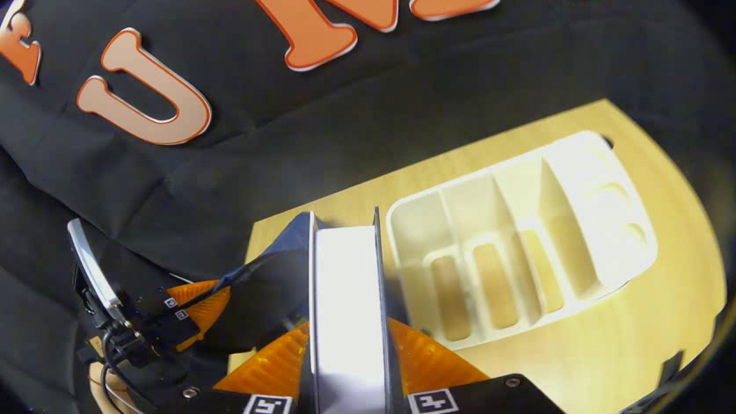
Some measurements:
Comparing the surface at (477, 343) and the surface at (217, 64), the smaller distance from the camera belongs to the surface at (217, 64).
Comparing the surface at (429, 13) and the surface at (201, 96), the smaller distance from the camera belongs to the surface at (429, 13).
Comparing the surface at (402, 175) and the surface at (334, 9), the smaller distance from the camera belongs to the surface at (334, 9).
The camera's distance to the surface at (381, 355) comes out to 10.9 cm.
The surface at (429, 13) and the surface at (477, 343) are 59.1 cm apart.
The 3D distance between the surface at (381, 355) and the surface at (402, 175) comes to 61.2 cm.
The actual distance between the surface at (217, 64) and the surface at (334, 9) is close to 19.7 cm.
